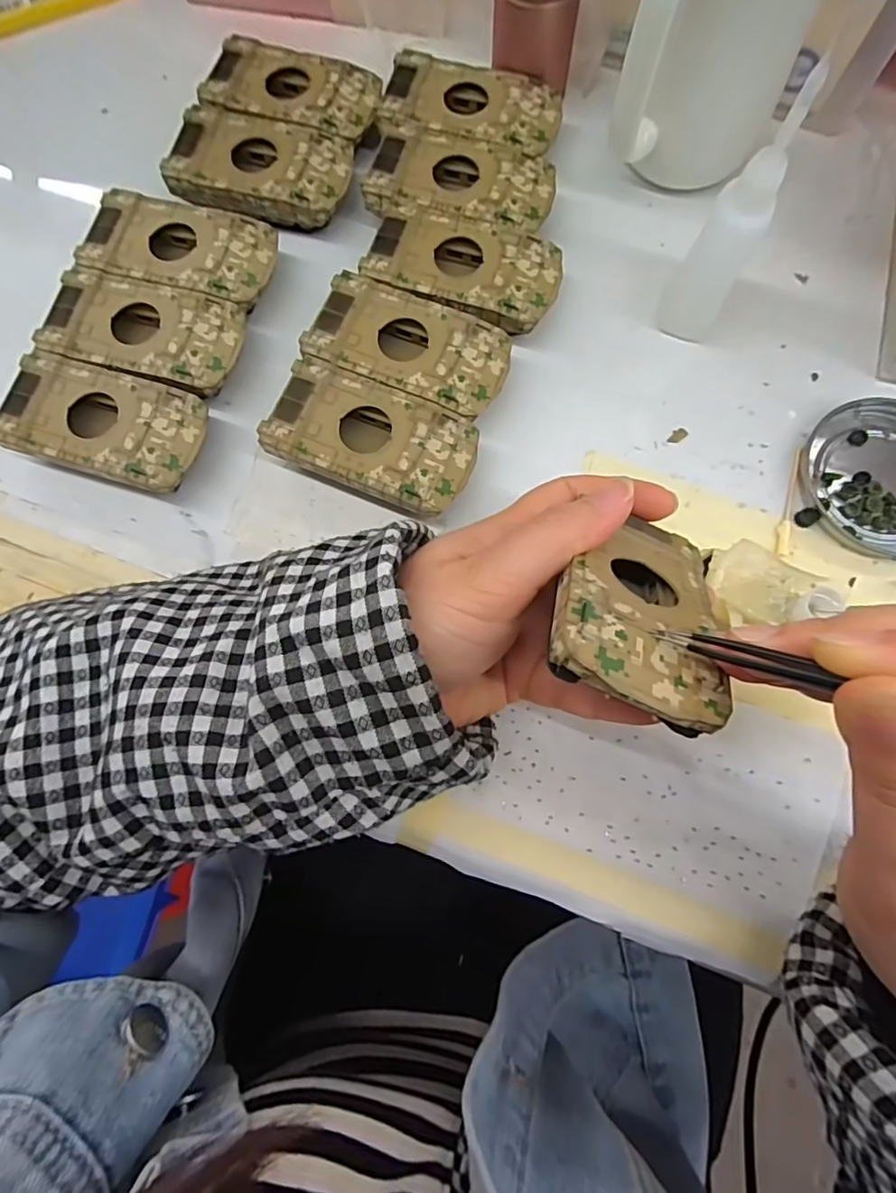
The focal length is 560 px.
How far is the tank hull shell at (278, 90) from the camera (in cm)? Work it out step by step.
Edges: (213, 65), (376, 110)
Actual span ≈ 9.7 cm
Span in the image = sqrt((376 - 213)^2 + (110 - 65)^2) = 169 px
Distance from the camera = focal length * actual span / span in the image = 560 * 9.7 / 169 = 32.1 cm
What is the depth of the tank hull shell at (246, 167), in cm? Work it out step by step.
Edges: (171, 146), (346, 193)
Actual span ≈ 9.8 cm
Span in the image = sqrt((346 - 171)^2 + (193 - 146)^2) = 181 px
Distance from the camera = focal length * actual span / span in the image = 560 * 9.8 / 181 = 30.3 cm
